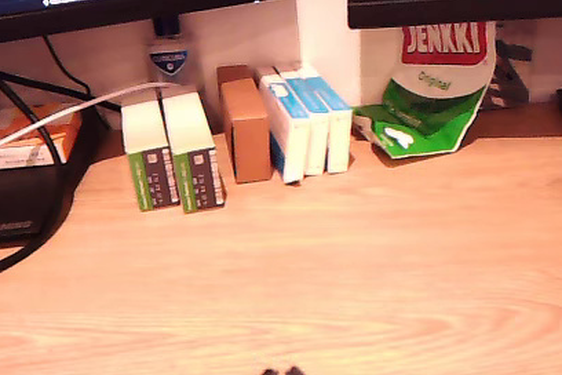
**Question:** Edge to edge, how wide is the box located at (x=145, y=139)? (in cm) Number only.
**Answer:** 3.0

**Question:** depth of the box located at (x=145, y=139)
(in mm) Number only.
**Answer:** 464

